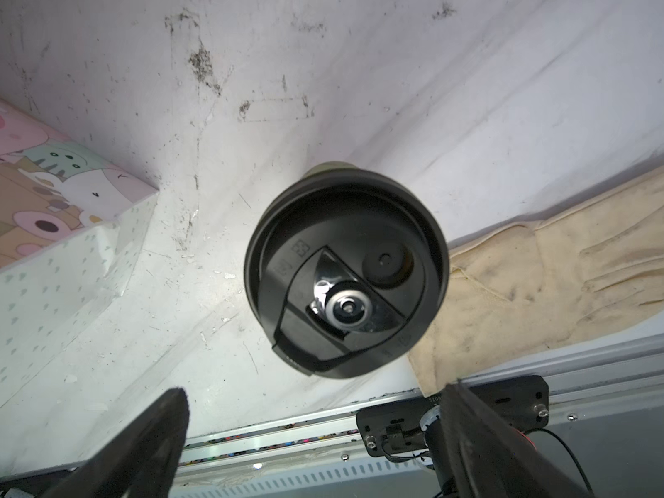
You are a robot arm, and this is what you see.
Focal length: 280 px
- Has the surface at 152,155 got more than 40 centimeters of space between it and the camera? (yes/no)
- no
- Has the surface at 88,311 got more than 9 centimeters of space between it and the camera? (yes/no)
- yes
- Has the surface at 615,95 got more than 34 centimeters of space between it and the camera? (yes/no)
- no
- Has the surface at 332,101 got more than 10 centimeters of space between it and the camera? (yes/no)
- yes
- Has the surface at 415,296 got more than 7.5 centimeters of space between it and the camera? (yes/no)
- yes
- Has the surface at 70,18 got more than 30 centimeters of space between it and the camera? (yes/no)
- no
